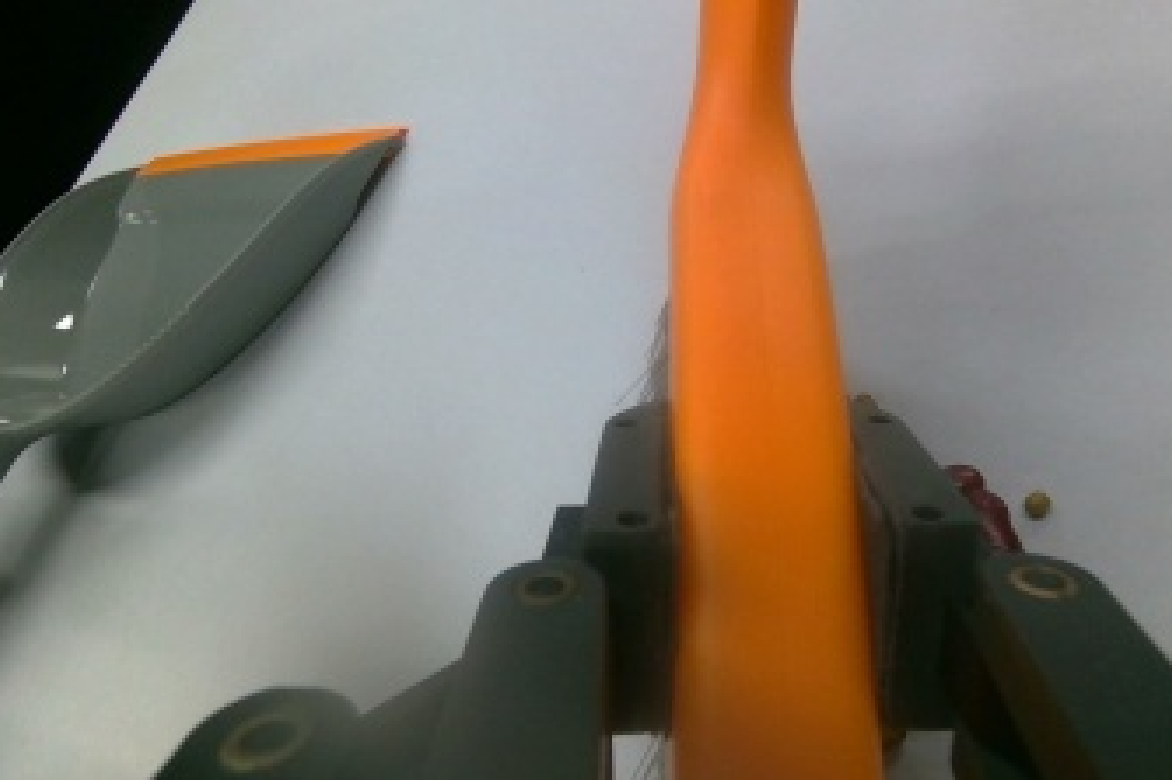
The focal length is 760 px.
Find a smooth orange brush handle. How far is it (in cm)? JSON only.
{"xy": [778, 778], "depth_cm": 7.0}
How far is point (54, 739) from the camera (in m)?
0.220
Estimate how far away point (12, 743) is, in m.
0.227
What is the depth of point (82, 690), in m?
0.224
